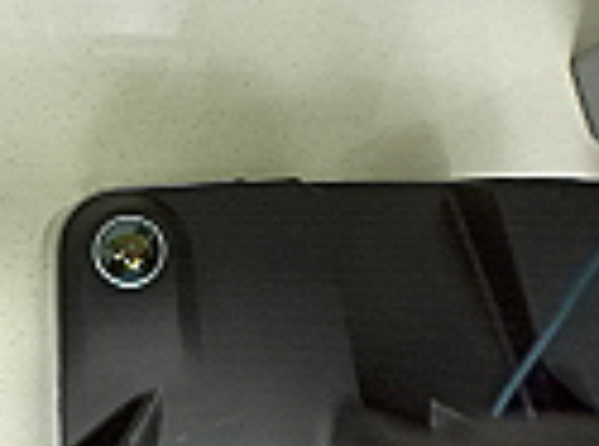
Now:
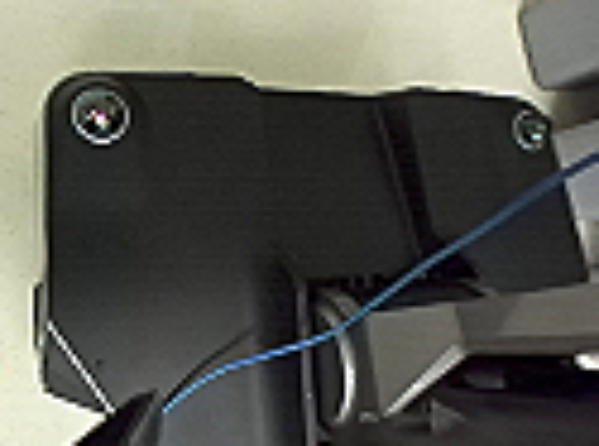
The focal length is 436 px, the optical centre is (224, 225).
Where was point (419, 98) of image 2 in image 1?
[510, 192]
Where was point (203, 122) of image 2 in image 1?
[258, 245]
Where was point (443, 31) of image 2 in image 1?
[490, 83]
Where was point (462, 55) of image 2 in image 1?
[512, 108]
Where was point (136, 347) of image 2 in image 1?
out of view
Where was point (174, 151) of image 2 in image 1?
[224, 286]
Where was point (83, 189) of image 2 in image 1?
[109, 348]
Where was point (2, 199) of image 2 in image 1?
[5, 302]
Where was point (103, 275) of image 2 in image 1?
out of view
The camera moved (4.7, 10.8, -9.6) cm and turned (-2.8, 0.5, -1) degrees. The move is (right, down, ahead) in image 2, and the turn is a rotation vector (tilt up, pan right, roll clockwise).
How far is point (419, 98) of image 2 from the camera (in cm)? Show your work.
Match in image 1: (510, 192)
Lens distortion: small
Corrected for the turn = (510, 192) rotated by (2.8, -0.5, 1) degrees = (507, 176)
Parallax in x = 507 - 419 = 88 px
Pixels from centre = 507 - 224 = 283 px
Depth = (focal length * move right - pixels from centre * move ahead) / parallax = (436 * 4.7 - 283 * (-9.6)) / 88 = (2049.2 - (-2716.8)) / 88 = 4766 / 88 = 54.2 cm
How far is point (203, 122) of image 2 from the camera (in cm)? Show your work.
Match in image 1: (258, 245)
Lens distortion: small
Corrected for the turn = (258, 245) rotated by (2.8, -0.5, 1) degrees = (254, 224)
Parallax in y = 224 - 122 = 102 px
Pixels from centre = 224 - 225 = -1 px
Depth = (focal length * move down - pixels from centre * move ahead) / parallax = (436 * 10.8 - (-1) * (-9.6)) / 102 = (4708.8 - 9.6) / 102 = 4699.2 / 102 = 46.1 cm
